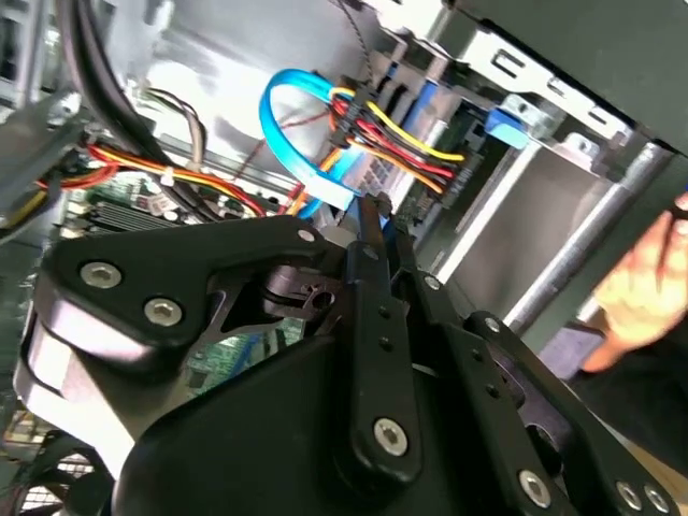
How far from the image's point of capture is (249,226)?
0.341ft

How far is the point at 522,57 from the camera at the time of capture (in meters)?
0.140

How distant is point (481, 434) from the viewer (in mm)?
72

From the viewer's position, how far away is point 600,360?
526 mm

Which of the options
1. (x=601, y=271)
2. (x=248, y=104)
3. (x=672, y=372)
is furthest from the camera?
(x=672, y=372)

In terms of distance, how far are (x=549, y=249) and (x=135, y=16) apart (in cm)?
23.8

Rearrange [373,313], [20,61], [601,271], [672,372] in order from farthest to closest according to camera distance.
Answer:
[672,372]
[601,271]
[20,61]
[373,313]

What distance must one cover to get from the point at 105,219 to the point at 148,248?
24.9cm

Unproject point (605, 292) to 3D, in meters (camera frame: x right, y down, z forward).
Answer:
(0.270, 0.038, 0.432)

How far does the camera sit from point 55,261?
0.068 m

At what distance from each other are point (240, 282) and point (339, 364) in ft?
0.104

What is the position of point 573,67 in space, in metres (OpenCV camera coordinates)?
(0.078, -0.063, 0.141)

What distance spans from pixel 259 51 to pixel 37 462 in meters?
0.337

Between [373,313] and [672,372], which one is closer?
[373,313]

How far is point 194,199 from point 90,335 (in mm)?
185

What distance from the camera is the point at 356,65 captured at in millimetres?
291

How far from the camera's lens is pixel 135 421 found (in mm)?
64

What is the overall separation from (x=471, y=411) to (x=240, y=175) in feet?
0.912

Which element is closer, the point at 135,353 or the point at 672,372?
the point at 135,353

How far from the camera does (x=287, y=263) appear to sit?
0.104 m

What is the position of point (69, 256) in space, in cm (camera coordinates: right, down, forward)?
(-4.5, 0.0, 7.0)

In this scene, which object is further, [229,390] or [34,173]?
[34,173]

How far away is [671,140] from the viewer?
0.164 meters
